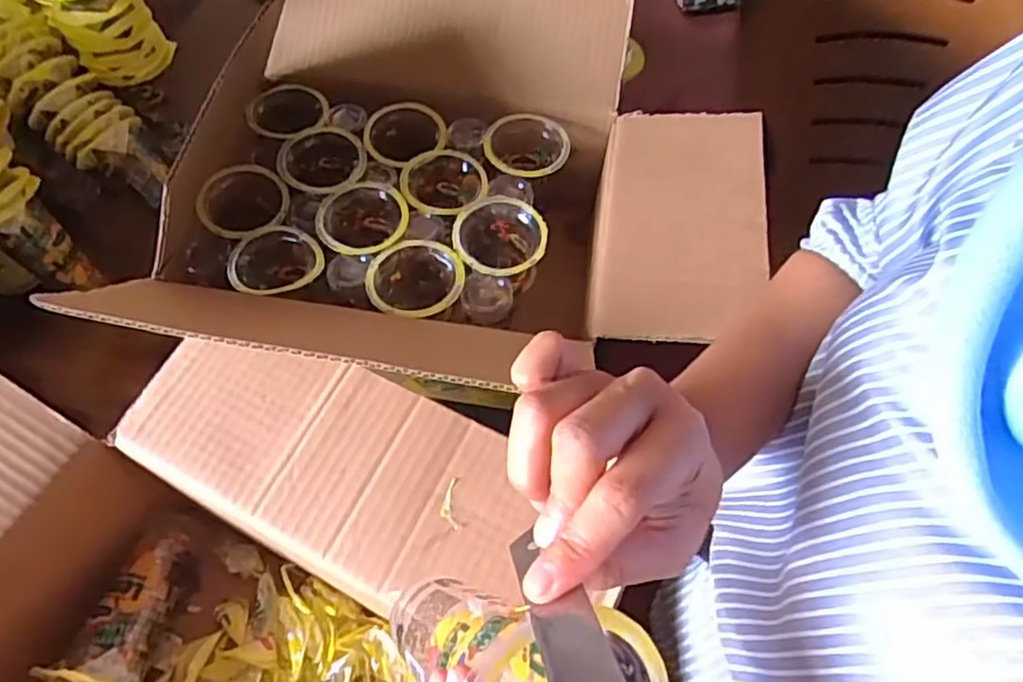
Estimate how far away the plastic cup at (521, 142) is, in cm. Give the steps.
Edges: (482, 146), (571, 146)
Actual size ≈ 7.9 cm
Size in pixels = 571 - 482 = 89 px
Focal length ≈ 680 px
Depth = focal length × actual size / size in pixels = 680 × 7.9 / 89 = 60.4 cm
